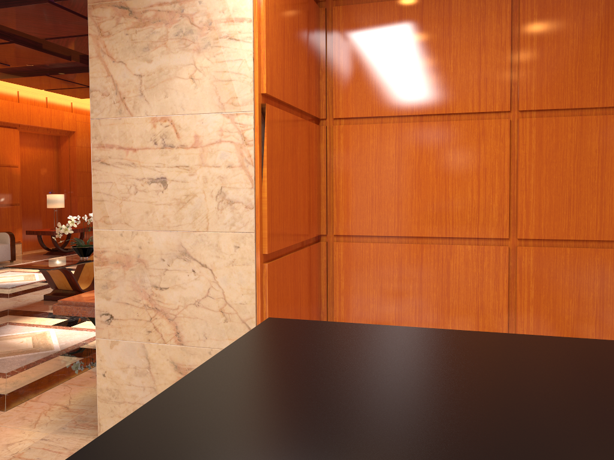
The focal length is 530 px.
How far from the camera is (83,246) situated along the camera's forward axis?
272 inches

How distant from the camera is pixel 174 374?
2783mm

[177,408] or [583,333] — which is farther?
[583,333]

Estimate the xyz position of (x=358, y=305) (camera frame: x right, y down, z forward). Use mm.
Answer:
(351, 665, 3638)

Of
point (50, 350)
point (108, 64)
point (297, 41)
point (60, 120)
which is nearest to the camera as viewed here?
point (108, 64)

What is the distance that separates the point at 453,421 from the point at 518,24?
321cm

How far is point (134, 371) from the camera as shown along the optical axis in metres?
2.85

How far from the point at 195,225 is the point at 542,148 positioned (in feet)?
7.04

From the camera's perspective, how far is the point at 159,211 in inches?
109

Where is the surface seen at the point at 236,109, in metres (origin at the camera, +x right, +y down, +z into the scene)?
(-0.35, -0.49, 2.62)

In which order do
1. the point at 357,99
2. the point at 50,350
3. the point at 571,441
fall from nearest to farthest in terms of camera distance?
the point at 571,441, the point at 357,99, the point at 50,350

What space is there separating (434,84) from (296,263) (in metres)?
1.46

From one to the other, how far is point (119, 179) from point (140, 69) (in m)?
0.59

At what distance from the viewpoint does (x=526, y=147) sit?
330cm

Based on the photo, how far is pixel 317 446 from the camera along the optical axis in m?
0.58

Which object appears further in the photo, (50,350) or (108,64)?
(50,350)

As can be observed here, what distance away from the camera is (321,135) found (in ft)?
12.0

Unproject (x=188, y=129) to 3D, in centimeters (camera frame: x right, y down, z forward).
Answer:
(-60, -40, 270)

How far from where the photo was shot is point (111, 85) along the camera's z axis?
9.22 ft

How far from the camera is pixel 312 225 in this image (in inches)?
136

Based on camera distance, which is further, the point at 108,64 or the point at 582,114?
the point at 582,114

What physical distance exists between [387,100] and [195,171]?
147 cm

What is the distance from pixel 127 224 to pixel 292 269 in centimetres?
95
